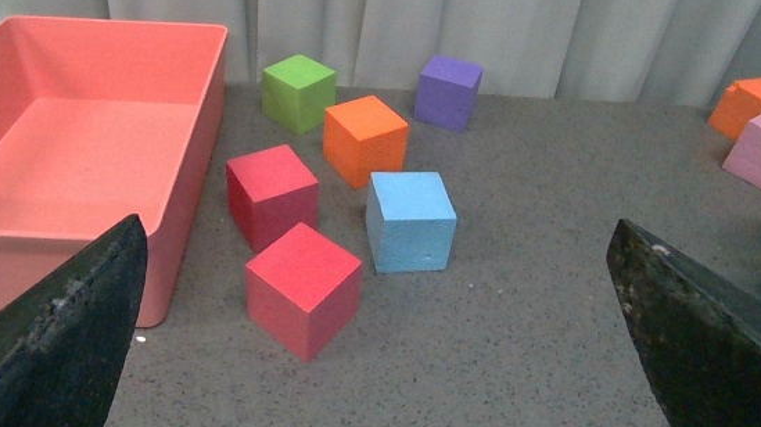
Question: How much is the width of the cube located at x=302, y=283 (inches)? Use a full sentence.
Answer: A grasp on the cube located at x=302, y=283 requires a jaw opening of about 3.1 in.

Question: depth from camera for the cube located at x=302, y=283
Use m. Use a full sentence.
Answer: The range from the camera to the cube located at x=302, y=283 is 0.374 m.

